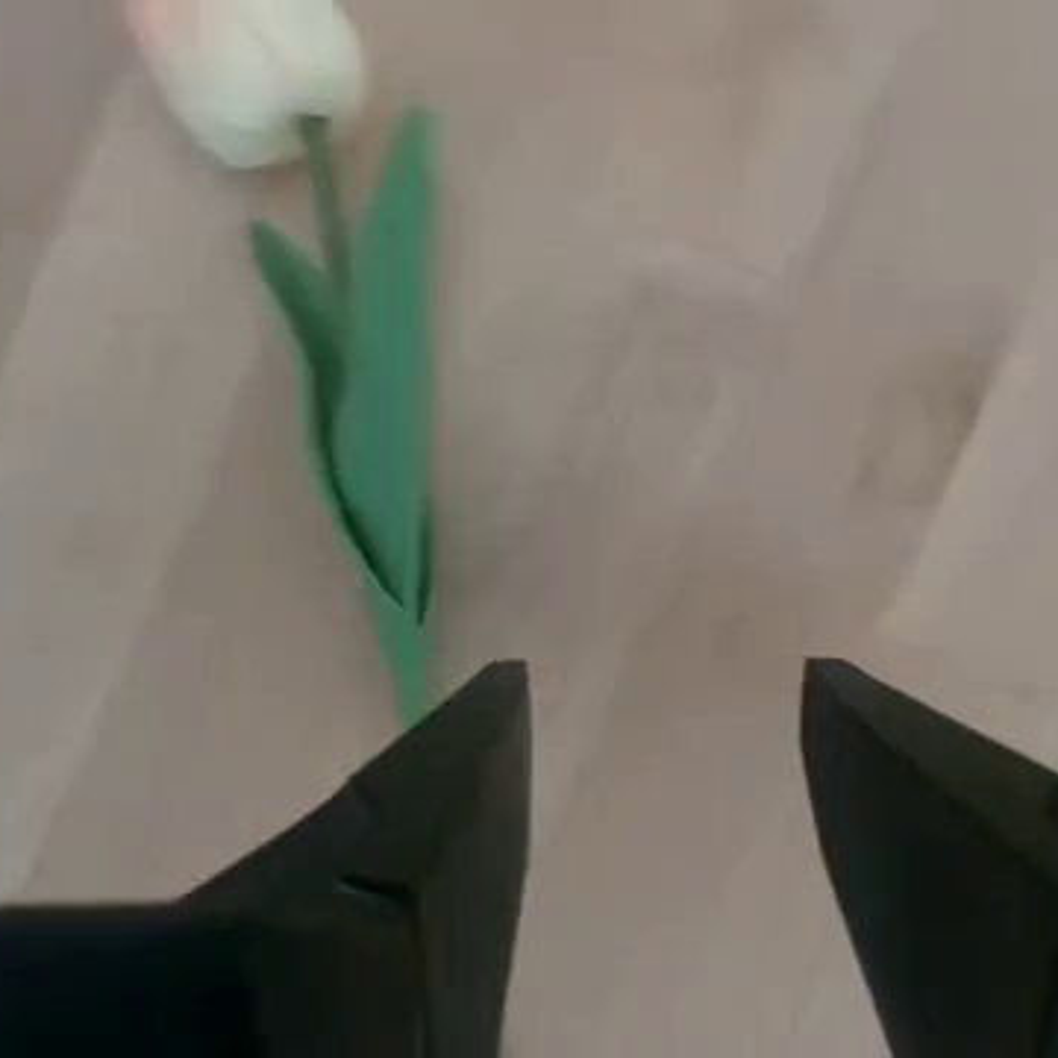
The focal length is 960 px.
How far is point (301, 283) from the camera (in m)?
0.189
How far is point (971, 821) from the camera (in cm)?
7.1
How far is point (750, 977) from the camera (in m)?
0.199
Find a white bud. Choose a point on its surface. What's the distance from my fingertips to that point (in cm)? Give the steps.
Where the fingertips would meet: pixel (666, 698), depth ~ 10.9 cm
White bud: pixel (257, 60), depth ~ 16.1 cm
Forward = object depth - fingertip depth = 16.1 - 10.9 = 5.2 cm
Right of the fingertips ~ -6.4 cm
Down from the fingertips ~ -10.0 cm
Straight-line distance = sqrt(forward**2 + right**2 + down**2) = sqrt(5.2**2 + (-6.4)**2 + (-10.0)**2) = 13.0 cm
